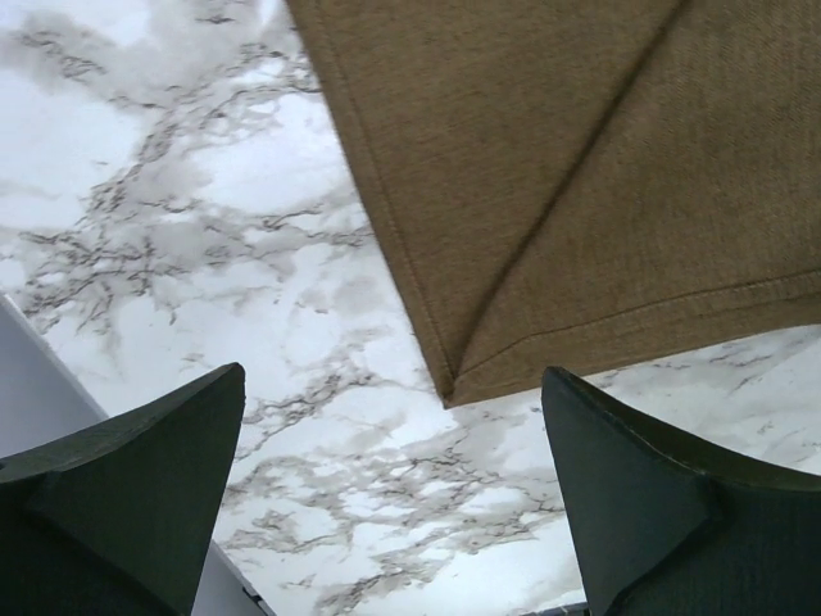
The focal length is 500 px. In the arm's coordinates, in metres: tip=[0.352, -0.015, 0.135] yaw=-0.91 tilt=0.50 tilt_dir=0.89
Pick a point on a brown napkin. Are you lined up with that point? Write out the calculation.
Brown napkin: at (588, 176)
Going straight down, the gripper lands at: (429, 264)
Offset right in the picture ~ 0.071 m
Offset up in the picture ~ 0.046 m
Picture right, in the arm's axes = (cos(yaw), sin(yaw)) = (cos(-0.91), sin(-0.91)) = (0.614, -0.790)
Picture up, in the arm's axes = (-sin(yaw), cos(yaw)) = (0.790, 0.614)
Move = offset right * picture right + offset up * picture up = 0.071 * (0.614, -0.790) + 0.046 * (0.790, 0.614) = (0.080, -0.028) m
New position = tip + move = (0.352, -0.015) + (0.080, -0.028) = (0.432, -0.043) m
Distance to move = sqrt(0.080**2 + (-0.028)**2) = 0.085 m
Lined up (within 0.02 m)? 0.085 >= 0.02, so no
